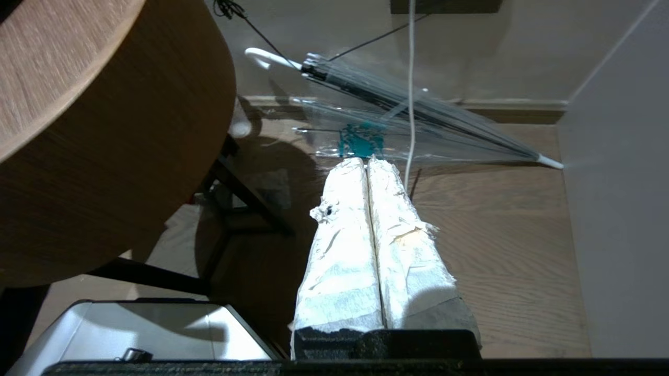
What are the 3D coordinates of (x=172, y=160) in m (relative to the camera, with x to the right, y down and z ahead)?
(-0.148, -0.025, 0.300)

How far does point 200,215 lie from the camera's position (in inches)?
32.47

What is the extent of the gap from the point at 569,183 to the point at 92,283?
3.729 feet

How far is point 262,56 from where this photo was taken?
67.0 centimetres

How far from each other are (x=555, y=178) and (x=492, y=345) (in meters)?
0.403

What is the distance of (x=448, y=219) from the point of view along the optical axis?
2.544ft

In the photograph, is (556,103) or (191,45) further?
(556,103)

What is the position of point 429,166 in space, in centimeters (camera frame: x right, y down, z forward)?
(22.1, -5.4, 79.8)

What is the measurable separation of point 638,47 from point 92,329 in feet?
3.136

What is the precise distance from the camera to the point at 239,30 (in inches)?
25.01

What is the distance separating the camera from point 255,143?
0.883 m

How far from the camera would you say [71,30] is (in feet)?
0.779

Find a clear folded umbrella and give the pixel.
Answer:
(418,120)

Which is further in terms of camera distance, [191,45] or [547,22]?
[547,22]

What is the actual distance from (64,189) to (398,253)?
0.836ft

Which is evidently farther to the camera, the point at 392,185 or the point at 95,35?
the point at 95,35

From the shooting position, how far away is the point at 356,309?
70mm

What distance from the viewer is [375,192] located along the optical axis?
0.100m
